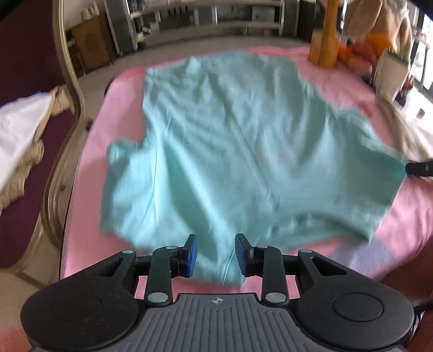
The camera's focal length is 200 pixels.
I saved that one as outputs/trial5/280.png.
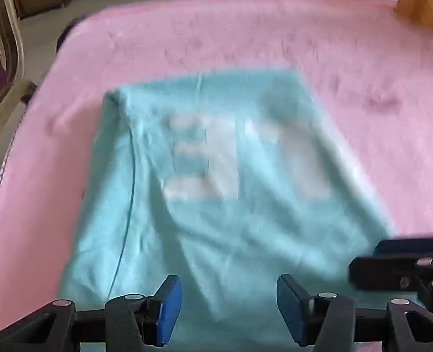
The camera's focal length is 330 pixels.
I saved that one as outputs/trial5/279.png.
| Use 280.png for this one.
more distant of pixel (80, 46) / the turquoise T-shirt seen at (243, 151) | pixel (80, 46) |
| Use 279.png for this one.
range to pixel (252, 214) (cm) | 21.1 |
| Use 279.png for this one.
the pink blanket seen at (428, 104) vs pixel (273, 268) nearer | pixel (273, 268) |
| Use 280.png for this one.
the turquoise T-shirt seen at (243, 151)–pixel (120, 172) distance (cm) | 15.5 |
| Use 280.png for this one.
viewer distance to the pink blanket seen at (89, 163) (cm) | 27.1 |
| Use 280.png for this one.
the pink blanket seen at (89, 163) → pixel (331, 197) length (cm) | 35.0 |
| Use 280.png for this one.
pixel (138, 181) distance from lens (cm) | 20.2 |
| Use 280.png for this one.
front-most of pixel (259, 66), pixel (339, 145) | pixel (339, 145) |
